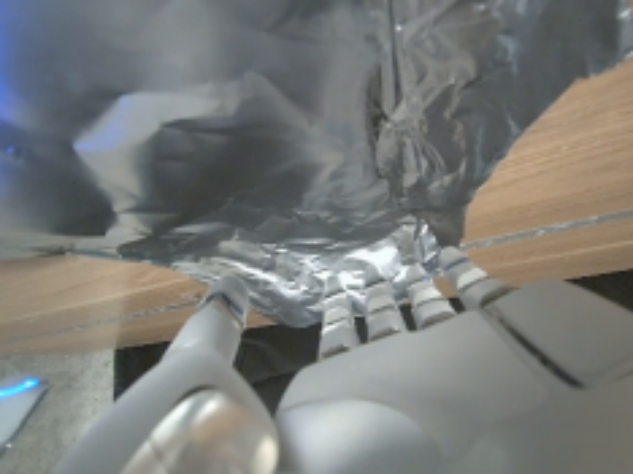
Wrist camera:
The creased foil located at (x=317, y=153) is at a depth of 119 mm.
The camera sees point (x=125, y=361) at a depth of 835 mm.
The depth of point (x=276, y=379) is 608 mm.
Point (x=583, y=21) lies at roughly 86 mm from the camera.
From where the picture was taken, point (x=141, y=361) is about 802 mm away.
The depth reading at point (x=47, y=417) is 759 mm.
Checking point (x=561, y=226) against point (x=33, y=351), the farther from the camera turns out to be point (x=33, y=351).
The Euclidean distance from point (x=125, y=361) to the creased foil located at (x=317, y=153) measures 912 mm.
